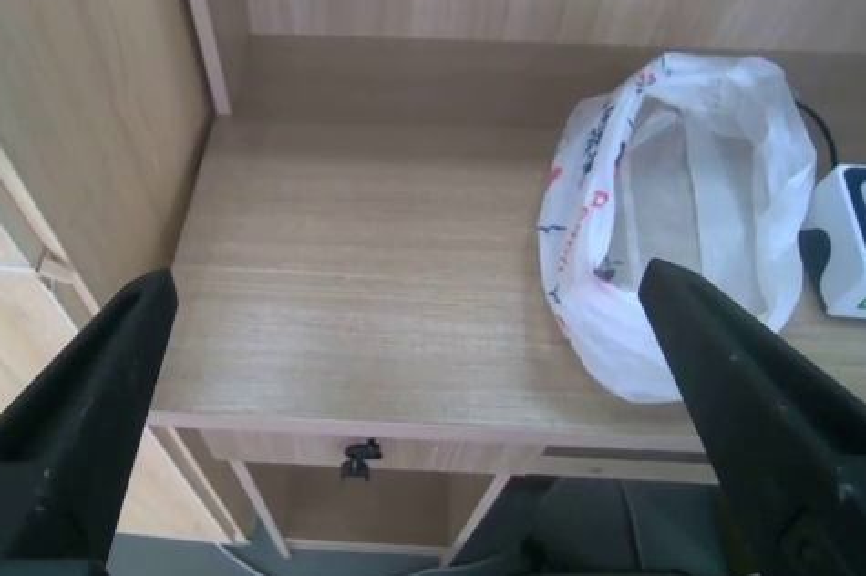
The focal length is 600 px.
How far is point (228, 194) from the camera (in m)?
0.542
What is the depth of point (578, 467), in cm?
52.9
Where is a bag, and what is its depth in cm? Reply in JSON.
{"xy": [684, 163], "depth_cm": 55.8}
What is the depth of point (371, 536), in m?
0.945
